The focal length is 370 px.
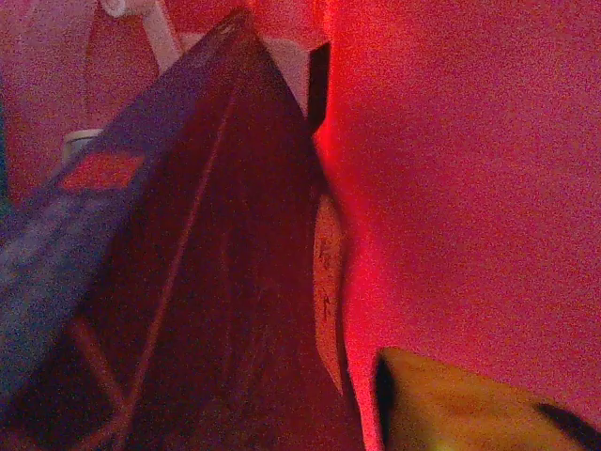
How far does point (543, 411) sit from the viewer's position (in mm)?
61

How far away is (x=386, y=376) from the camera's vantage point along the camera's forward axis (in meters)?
0.09

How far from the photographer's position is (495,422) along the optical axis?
0.194 feet

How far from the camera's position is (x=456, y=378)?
0.07 m

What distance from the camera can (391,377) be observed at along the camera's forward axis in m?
0.08

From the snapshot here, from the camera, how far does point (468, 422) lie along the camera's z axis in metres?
0.06

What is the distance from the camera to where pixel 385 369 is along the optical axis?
0.09 metres

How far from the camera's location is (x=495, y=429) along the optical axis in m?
0.06
